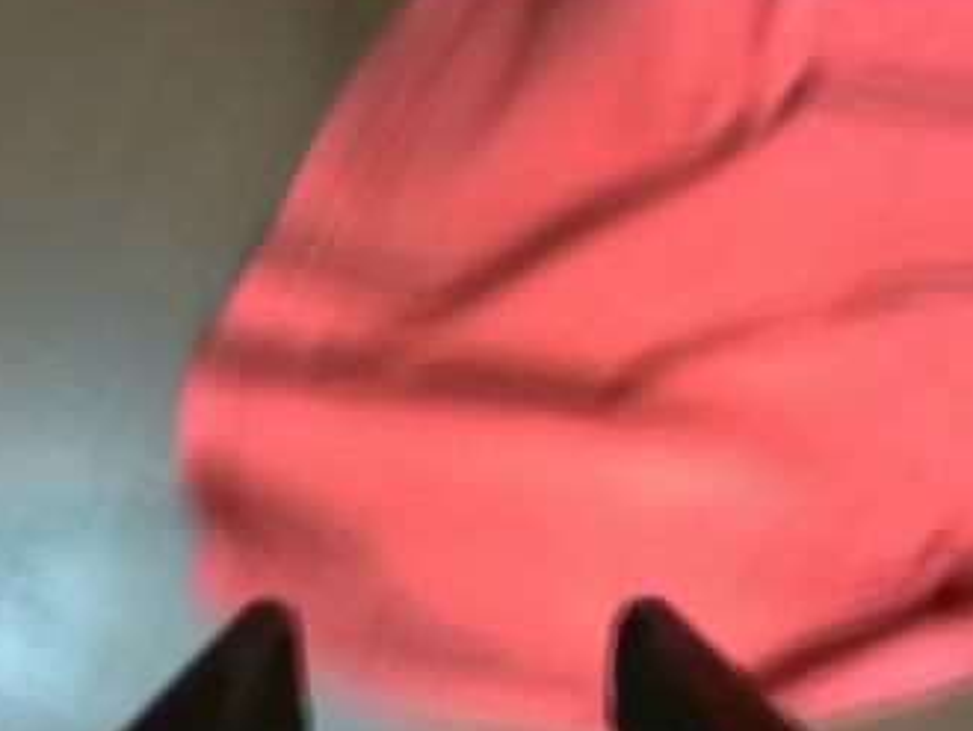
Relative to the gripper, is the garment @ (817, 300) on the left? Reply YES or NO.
NO.
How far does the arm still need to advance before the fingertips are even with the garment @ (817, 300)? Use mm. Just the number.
252
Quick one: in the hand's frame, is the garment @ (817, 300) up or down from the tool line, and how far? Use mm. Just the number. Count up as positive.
-83
